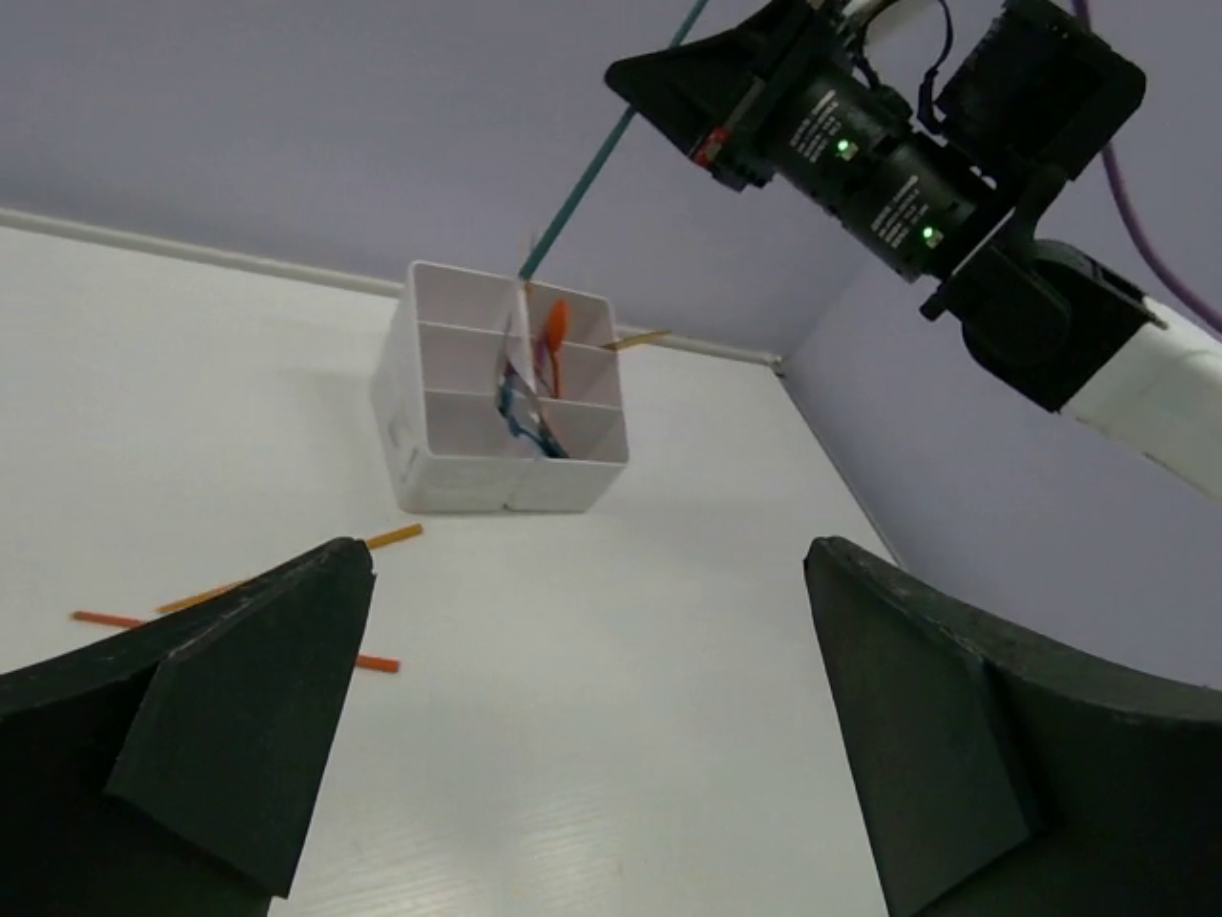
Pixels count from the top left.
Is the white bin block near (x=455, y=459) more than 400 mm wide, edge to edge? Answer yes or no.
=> No
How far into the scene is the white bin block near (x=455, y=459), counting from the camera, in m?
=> Approximately 0.542 m.
